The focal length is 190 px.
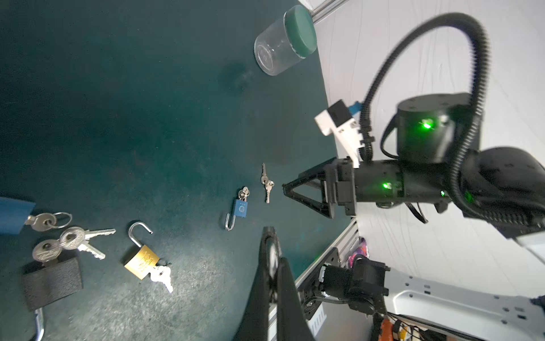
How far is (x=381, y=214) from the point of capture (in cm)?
66.4

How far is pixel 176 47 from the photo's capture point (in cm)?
28.2

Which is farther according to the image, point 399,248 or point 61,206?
point 399,248

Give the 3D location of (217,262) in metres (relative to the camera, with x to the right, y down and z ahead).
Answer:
(-0.076, 0.137, 0.282)

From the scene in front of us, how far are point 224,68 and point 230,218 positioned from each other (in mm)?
247

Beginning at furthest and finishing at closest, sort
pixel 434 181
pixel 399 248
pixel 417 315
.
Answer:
pixel 399 248
pixel 417 315
pixel 434 181

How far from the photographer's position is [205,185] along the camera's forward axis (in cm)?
28.6

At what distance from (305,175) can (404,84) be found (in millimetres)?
515

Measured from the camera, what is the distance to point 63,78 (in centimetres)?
18.8

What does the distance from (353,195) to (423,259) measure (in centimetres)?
57.7

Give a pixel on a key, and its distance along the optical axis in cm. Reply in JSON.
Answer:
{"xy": [243, 193], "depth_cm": 33.0}

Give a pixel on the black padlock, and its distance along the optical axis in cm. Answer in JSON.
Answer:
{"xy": [53, 282], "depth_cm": 16.0}

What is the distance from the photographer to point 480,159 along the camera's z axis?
198 millimetres

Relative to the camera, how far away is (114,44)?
0.736 feet

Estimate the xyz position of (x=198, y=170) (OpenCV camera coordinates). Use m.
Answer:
(-0.104, 0.010, 0.281)

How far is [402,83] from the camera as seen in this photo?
23.10 inches

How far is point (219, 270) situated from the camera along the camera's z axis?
0.930ft

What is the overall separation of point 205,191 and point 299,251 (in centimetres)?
26.6

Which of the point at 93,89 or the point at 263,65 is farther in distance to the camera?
the point at 263,65

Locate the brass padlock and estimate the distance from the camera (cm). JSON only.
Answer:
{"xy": [141, 263], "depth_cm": 20.6}
